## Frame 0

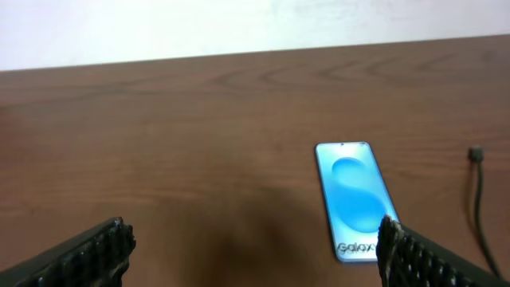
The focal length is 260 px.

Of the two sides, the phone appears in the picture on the right.
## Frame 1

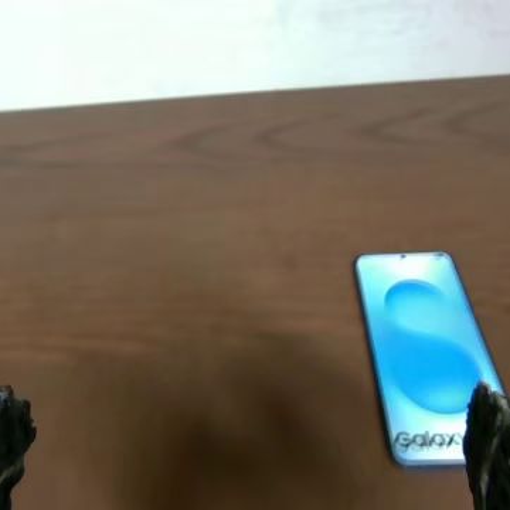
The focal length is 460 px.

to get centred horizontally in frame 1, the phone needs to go left.
